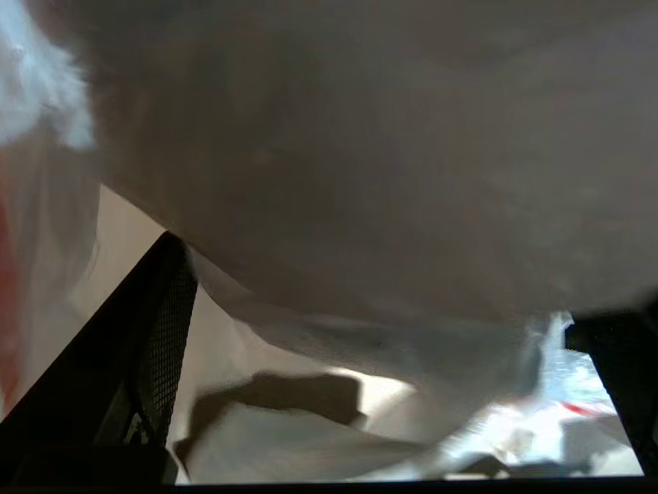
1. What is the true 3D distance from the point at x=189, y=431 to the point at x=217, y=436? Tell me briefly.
Straight line: 32 mm.
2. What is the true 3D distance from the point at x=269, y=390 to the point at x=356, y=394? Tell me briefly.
Straight line: 99 mm.
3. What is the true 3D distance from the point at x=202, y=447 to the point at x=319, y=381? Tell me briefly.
Straight line: 161 mm.
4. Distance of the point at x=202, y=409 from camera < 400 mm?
no
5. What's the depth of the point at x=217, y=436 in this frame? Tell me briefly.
Depth: 510 mm.
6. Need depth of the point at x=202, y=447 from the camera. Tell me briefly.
The depth is 513 mm.
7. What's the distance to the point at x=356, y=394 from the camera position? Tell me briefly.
About 510 mm from the camera.
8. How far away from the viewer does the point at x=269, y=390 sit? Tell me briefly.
The camera is 494 mm from the point at x=269, y=390.
